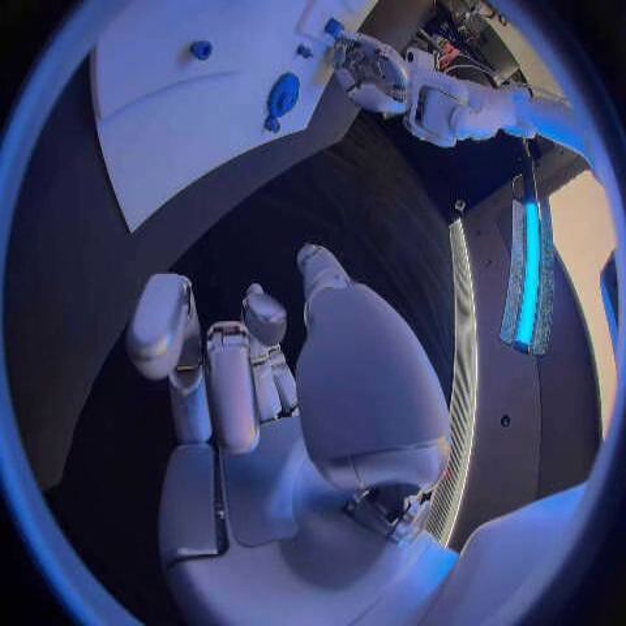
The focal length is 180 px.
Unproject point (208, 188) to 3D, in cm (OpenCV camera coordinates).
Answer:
(-15.6, -15.5, 22.1)

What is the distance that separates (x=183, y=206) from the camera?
7.69 inches

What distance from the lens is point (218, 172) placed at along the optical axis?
21.7cm

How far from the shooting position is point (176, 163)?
0.445ft

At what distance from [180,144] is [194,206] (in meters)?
0.107

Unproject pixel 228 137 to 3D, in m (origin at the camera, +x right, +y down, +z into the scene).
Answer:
(-0.108, -0.191, 0.179)

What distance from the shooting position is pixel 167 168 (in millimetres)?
129

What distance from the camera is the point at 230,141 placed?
0.612ft

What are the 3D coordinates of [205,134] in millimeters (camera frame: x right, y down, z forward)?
(-120, -165, 143)

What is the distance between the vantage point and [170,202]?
0.548ft

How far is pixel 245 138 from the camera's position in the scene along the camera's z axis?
21.0 centimetres

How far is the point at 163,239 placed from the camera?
7.66 inches

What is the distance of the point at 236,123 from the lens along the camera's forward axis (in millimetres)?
170
